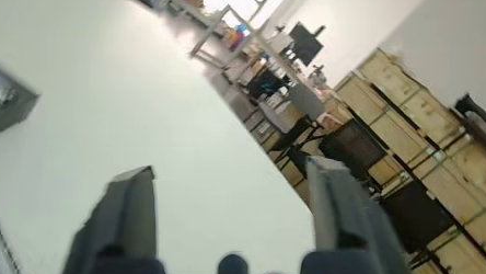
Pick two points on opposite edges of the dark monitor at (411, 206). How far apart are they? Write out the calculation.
Actual size ≈ 45.2 cm
Edge pixels: (400, 188), (432, 239)
Size in the image = √((432 − 400)² + (239 − 188)²) = 60 px
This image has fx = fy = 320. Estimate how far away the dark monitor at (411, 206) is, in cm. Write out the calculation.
Distance = focal length × actual size / size in the image = 320 × 45.2 / 60 = 241.1 cm
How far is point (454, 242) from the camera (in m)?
2.582
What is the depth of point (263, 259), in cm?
39.4
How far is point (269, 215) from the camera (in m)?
0.500
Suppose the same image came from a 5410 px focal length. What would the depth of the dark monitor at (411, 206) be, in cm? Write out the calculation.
Distance = focal length × actual size / size in the image = 5410 × 45.2 / 60 = 4075.5 cm
